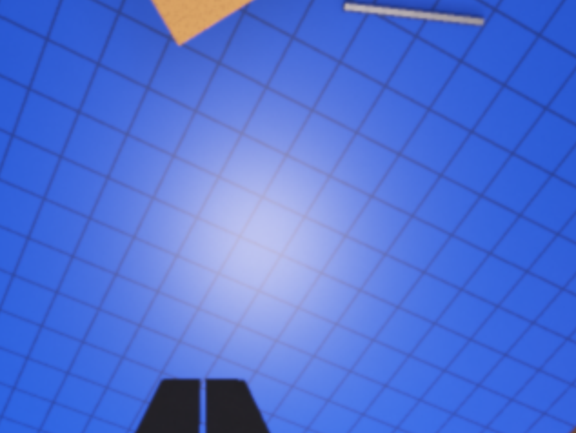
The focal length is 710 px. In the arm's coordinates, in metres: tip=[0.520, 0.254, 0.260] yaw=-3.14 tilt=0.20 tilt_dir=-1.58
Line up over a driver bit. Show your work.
Driver bit: pixel (413, 13)
Going straight down, the gripper lands at: (204, 70)
Gap right in the picture ≈ 0.092 m
Gap up in the picture ≈ 0.026 m
Picture right, in the arm's axes = (cos(yaw), sin(yaw)) = (cos(-3.14), sin(-3.14)) = (-1.000, -0.002)
Picture up, in the arm's axes = (-sin(yaw), cos(yaw)) = (0.002, -1.000)
Move = gap right · picture right + gap up · picture up = 0.092 · (-1.000, -0.002) + 0.026 · (0.002, -1.000) = (-0.092, -0.026) m
New position = tip + move = (0.520, 0.254) + (-0.092, -0.026) = (0.428, 0.228) m
Length of the move = √((-0.092)² + (-0.026)²) = 0.096 m
Lined up before moving (within 0.02 m)? 0.096 ≥ 0.02, so no
